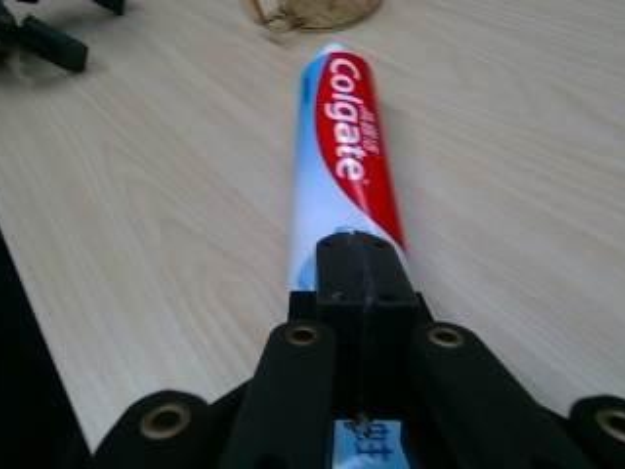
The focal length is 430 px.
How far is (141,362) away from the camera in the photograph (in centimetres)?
16.3

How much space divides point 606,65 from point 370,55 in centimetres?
12.3

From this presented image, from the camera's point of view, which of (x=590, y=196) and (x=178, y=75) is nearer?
(x=590, y=196)

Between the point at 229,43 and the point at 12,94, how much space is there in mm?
168

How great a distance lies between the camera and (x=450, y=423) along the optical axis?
5.6cm

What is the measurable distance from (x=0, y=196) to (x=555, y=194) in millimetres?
286

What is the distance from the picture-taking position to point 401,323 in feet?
0.246

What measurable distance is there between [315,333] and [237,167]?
162 millimetres

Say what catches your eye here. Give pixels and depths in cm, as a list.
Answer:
- toothpaste tube (338, 155): 16.7 cm

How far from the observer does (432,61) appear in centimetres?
24.1

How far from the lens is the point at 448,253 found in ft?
0.553

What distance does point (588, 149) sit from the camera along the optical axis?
0.186 metres

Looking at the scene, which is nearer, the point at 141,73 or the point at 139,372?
the point at 139,372

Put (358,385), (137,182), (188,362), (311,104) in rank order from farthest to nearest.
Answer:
(137,182) > (311,104) > (188,362) > (358,385)

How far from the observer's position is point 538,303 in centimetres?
15.0

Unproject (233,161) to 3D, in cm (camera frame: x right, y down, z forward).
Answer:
(-4.1, -3.8, 22.1)

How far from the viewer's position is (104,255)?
0.654 ft

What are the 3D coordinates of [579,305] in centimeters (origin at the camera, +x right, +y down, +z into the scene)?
(9.2, 2.5, 14.7)
